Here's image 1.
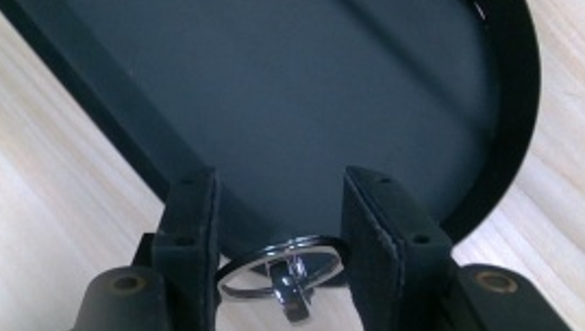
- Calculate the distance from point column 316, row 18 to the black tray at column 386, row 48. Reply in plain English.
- Measured in 3D, the distance from point column 316, row 18 to the black tray at column 386, row 48 is 3.3 cm.
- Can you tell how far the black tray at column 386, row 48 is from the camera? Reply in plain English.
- The black tray at column 386, row 48 has a depth from the camera of 21.0 cm.
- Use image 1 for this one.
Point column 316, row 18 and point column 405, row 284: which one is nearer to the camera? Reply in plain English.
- Of point column 405, row 284 and point column 316, row 18, the one nearer the lens is point column 405, row 284.
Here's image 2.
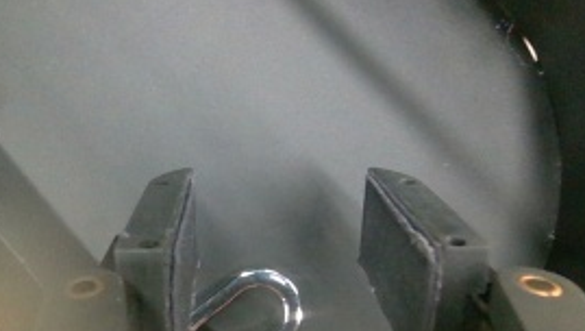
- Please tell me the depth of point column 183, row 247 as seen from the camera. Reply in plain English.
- Looking through the camera, point column 183, row 247 is about 8.2 cm away.
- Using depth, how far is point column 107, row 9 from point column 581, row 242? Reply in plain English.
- The estimated distance from point column 581, row 242 to point column 107, row 9 is 14.1 cm.
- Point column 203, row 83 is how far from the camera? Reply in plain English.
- The distance between the camera and point column 203, row 83 comes out to 13.2 cm.
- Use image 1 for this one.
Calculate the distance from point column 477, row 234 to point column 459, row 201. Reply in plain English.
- Point column 477, row 234 and point column 459, row 201 sit about 1.7 cm from each other.
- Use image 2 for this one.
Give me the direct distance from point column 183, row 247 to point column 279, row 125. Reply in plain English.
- distance from point column 183, row 247 to point column 279, row 125 is roughly 6.0 cm
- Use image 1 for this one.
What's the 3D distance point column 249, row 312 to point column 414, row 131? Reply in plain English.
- In the real scene, point column 249, row 312 and point column 414, row 131 are separated by 10.6 cm, point to point.
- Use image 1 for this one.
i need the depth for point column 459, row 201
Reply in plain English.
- The distance between the lens and point column 459, row 201 is 20.9 cm.
